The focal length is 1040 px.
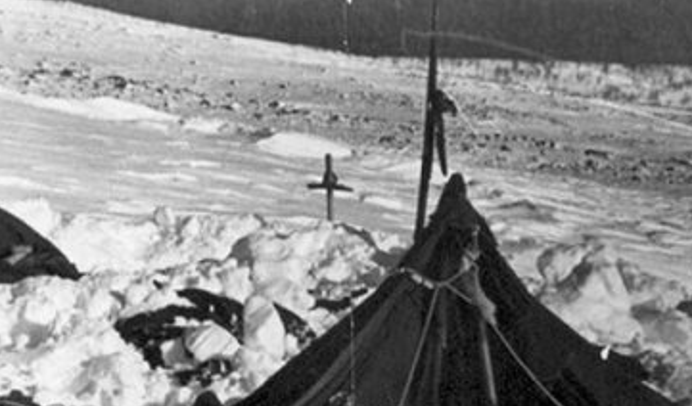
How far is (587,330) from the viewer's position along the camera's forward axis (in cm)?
613

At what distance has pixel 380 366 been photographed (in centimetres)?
396

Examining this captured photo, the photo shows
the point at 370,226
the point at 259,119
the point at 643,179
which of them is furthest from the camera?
the point at 259,119

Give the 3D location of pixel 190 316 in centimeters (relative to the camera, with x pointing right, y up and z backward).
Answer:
(-84, -61, -558)

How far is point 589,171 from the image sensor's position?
818 inches

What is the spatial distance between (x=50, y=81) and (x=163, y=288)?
2388 centimetres

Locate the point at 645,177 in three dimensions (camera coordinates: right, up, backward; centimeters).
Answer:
(578, 50, -2049)

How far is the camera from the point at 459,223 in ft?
13.4

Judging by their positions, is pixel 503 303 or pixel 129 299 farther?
pixel 129 299

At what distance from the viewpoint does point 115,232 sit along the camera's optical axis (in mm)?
8502

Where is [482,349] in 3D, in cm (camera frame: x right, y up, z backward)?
(52, -56, -398)

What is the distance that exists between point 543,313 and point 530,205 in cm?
1090

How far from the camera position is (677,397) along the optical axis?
4694mm

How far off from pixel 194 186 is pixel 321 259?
738 cm

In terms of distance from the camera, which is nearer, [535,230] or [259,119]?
[535,230]

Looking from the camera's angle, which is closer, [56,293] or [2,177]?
[56,293]

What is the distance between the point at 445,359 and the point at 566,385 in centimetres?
47

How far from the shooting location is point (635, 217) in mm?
15281

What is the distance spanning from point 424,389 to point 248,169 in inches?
519

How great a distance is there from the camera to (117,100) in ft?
80.8

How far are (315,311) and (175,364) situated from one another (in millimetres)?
1288

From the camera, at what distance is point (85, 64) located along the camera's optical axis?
113ft

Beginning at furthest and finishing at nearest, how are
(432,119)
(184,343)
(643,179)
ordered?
(643,179) → (432,119) → (184,343)
